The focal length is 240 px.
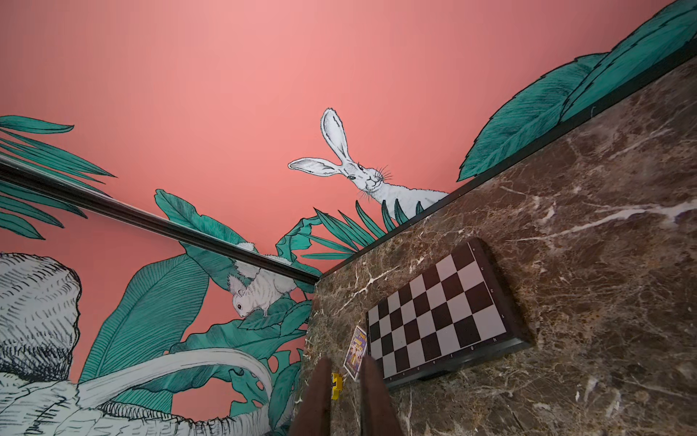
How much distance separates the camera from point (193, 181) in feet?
2.002

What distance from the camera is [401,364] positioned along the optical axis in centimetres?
40.1

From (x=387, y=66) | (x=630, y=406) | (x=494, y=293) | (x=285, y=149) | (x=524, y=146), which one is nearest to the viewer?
(x=630, y=406)

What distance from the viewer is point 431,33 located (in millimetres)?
312

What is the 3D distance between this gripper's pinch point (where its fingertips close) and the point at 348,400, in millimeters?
525

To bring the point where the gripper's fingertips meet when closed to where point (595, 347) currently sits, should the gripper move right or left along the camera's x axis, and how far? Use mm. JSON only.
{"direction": "right", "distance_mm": 248}

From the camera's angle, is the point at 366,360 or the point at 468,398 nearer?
the point at 366,360

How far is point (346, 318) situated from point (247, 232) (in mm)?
388

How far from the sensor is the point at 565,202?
12.08 inches

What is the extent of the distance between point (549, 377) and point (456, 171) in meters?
0.325

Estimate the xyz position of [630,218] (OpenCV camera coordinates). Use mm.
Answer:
(296, -6, 253)

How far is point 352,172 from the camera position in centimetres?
51.5

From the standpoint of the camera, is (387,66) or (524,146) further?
(524,146)

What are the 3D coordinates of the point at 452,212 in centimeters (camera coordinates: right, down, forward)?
(20.3, -2.0, 46.2)

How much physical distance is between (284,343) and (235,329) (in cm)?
16.5

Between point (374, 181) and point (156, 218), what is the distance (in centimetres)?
68.6

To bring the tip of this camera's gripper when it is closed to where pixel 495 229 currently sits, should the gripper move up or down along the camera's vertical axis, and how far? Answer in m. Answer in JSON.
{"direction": "up", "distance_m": 0.043}

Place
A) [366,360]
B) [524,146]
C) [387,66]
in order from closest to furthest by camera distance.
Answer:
[366,360] < [387,66] < [524,146]

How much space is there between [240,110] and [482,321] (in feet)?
1.625

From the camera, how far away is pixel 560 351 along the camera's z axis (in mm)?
262

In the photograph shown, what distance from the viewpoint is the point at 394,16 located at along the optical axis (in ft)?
0.997

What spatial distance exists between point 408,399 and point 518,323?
0.720 ft

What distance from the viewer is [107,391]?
1.871ft

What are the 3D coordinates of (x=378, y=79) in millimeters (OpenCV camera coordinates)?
(50, -201, 365)

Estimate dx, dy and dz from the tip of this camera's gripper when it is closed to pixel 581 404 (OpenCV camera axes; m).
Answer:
(0.229, 0.113, 0.141)

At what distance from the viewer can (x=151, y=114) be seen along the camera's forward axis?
1.554 ft

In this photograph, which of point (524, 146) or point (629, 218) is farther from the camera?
point (524, 146)
